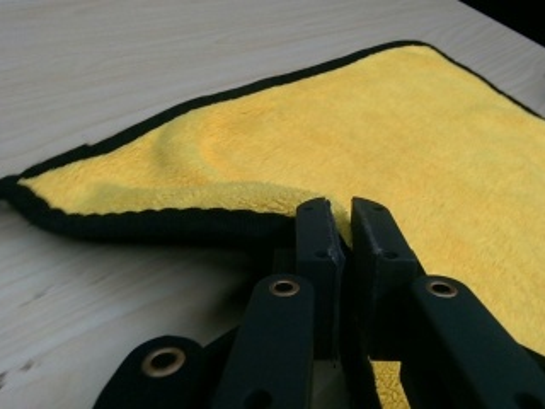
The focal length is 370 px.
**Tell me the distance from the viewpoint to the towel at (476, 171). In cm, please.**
I'd say 24 centimeters.

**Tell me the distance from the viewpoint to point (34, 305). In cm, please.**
I'd say 14 centimeters.

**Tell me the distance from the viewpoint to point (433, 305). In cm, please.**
I'd say 6 centimeters.

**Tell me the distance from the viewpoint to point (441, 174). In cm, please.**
I'd say 23 centimeters.

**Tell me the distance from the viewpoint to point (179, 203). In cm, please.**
I'd say 15 centimeters.

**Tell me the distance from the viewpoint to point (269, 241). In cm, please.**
I'd say 12 centimeters.

